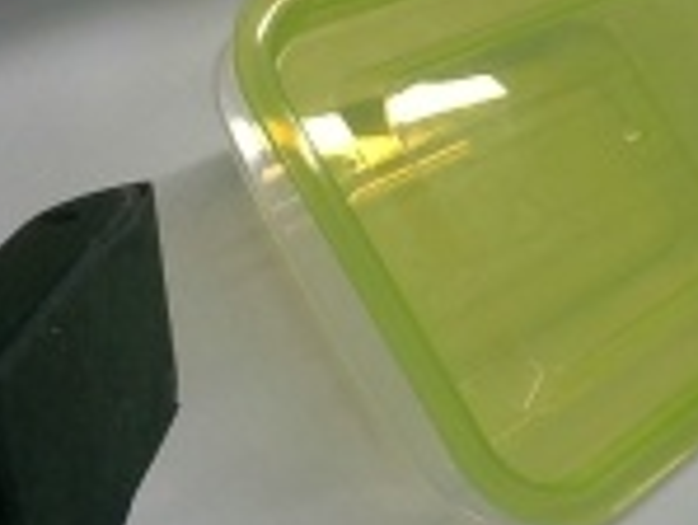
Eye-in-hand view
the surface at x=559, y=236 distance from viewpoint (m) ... 0.244
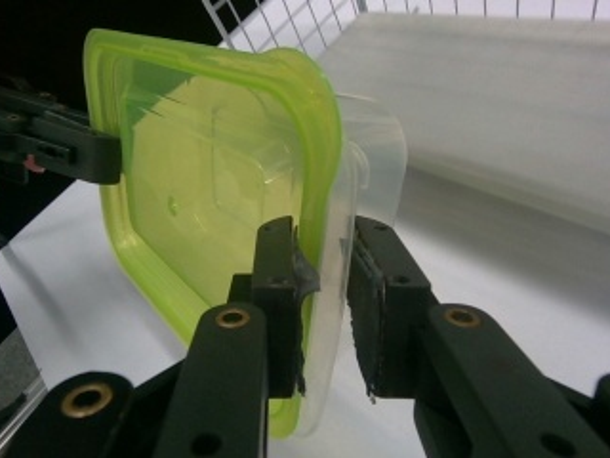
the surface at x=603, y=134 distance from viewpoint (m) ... 0.244
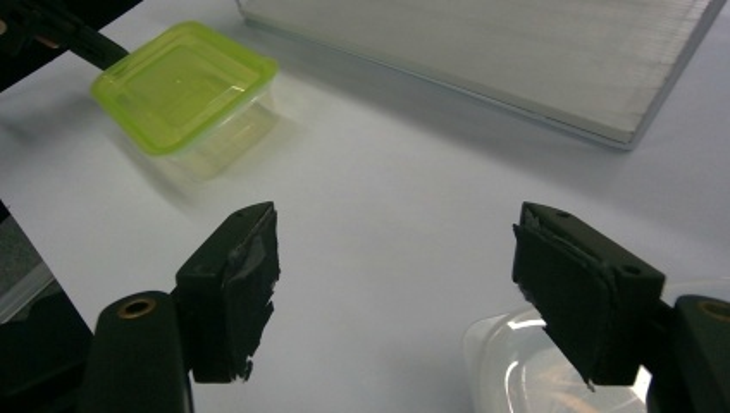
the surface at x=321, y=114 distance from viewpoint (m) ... 0.308
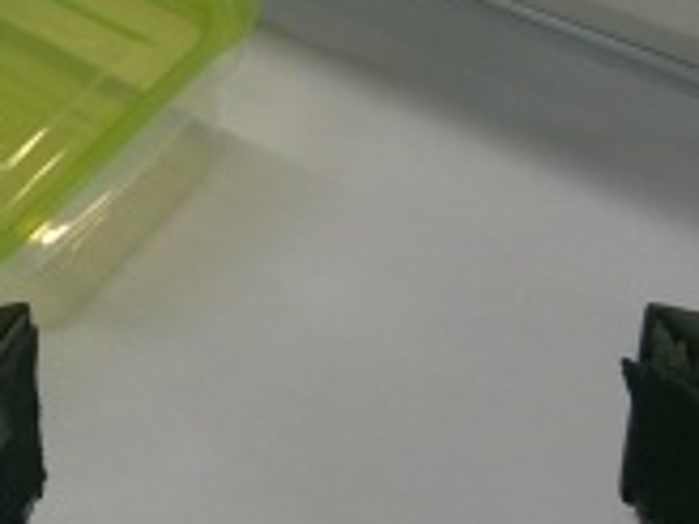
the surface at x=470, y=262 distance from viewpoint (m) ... 0.244
